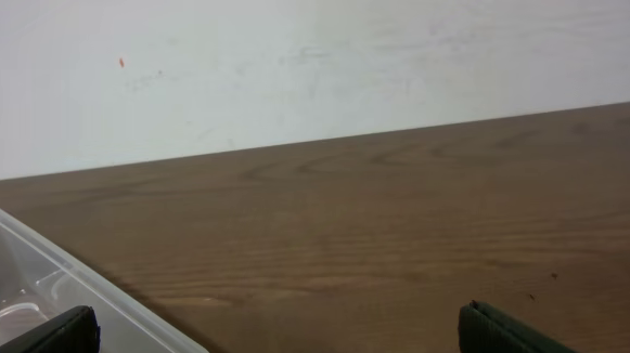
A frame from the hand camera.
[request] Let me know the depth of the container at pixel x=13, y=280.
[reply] 0.360 metres
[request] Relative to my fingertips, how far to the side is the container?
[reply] left: 0.286 metres
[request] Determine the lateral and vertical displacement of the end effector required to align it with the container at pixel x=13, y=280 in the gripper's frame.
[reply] left: 0.286 metres, down: 0.166 metres
